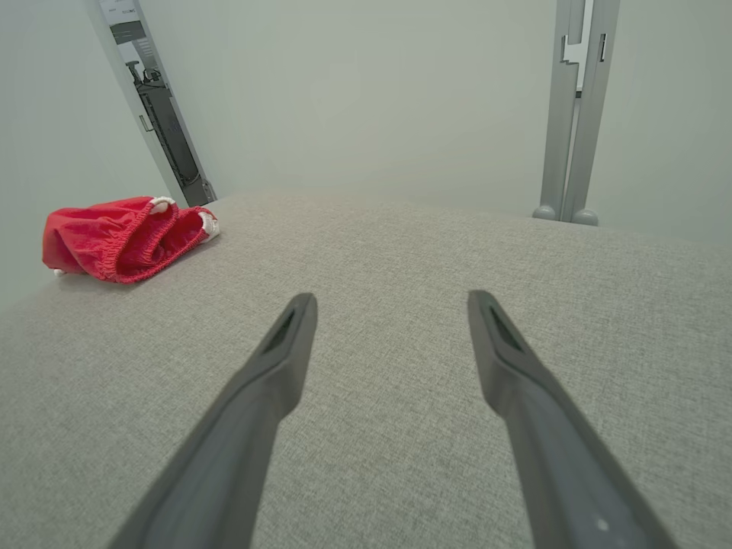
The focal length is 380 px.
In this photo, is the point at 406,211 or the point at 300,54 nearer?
the point at 406,211

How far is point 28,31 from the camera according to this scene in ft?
2.121

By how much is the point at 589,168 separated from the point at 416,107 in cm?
31.6

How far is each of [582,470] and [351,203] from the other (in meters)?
0.436

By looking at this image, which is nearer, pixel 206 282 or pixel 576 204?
pixel 206 282

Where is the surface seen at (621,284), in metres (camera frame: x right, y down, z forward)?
(0.178, 0.007, 0.255)

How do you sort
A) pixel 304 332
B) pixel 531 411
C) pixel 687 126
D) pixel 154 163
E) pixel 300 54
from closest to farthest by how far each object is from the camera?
pixel 531 411 → pixel 304 332 → pixel 687 126 → pixel 300 54 → pixel 154 163

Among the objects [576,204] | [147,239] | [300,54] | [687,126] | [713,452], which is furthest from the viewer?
[300,54]

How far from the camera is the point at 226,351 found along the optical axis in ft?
0.871

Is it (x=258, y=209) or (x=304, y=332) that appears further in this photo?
(x=258, y=209)

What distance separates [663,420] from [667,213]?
530 mm

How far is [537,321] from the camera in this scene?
0.235m

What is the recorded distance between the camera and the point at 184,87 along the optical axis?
100.9 cm

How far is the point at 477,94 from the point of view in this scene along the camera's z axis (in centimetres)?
62.2

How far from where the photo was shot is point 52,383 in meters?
0.281

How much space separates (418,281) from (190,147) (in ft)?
3.568

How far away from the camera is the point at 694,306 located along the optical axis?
0.743ft

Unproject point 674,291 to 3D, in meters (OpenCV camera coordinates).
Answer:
(0.206, 0.011, 0.241)

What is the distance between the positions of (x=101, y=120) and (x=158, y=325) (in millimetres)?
693

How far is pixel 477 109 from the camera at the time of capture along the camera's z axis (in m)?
0.634

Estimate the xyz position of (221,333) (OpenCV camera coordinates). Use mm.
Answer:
(-107, 44, 282)

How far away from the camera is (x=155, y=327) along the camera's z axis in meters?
0.307

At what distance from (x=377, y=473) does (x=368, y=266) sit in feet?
0.583
